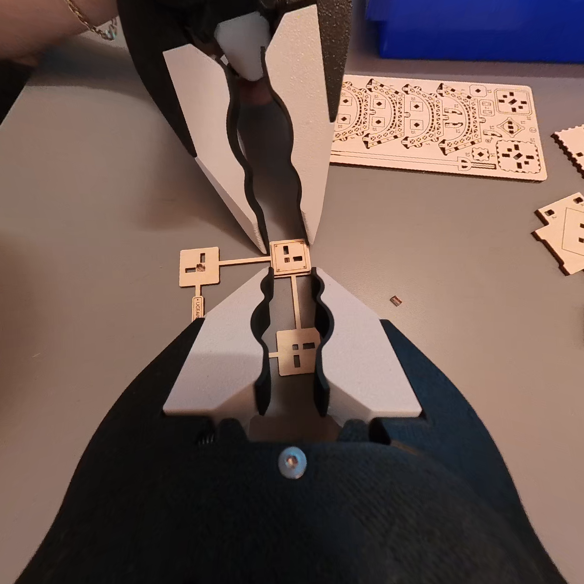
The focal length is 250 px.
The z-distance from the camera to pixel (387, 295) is 6.0 inches.
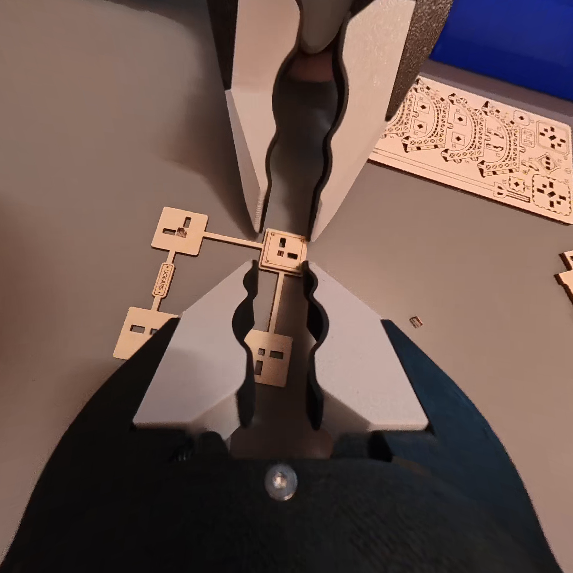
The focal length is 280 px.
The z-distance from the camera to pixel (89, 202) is 6.0 inches.
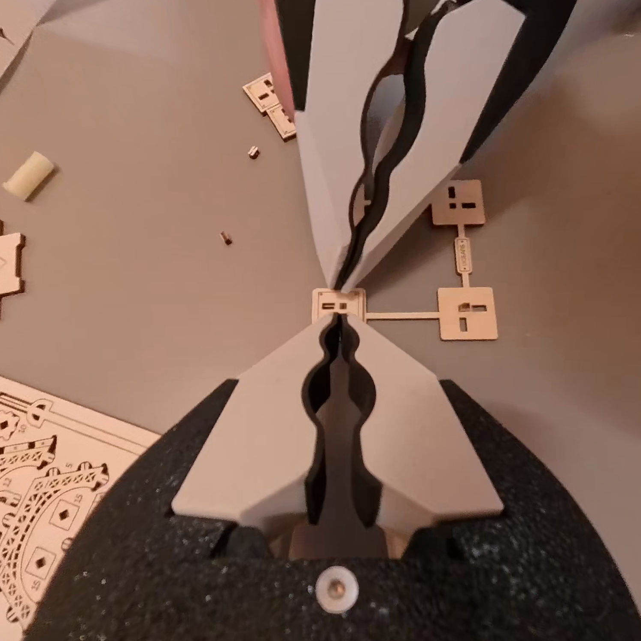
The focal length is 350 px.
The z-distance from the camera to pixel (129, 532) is 2.3 inches.
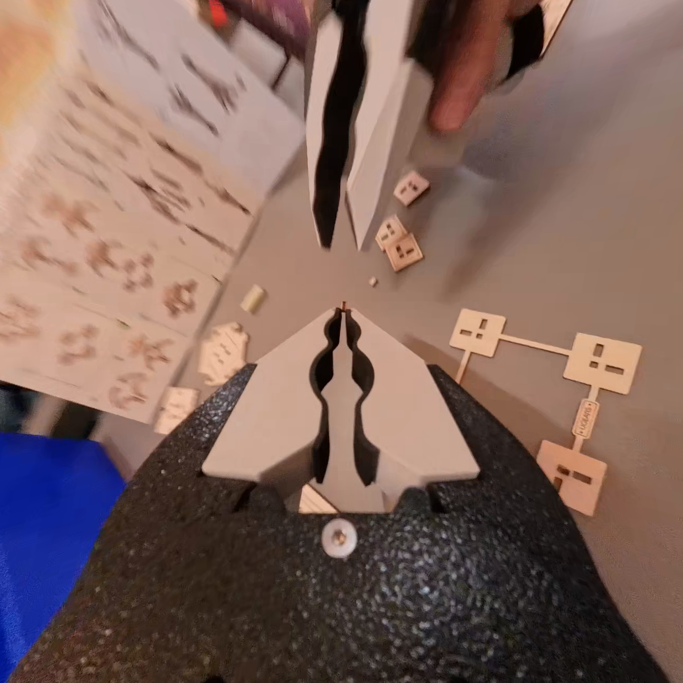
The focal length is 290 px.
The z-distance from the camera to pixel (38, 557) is 7.1 inches.
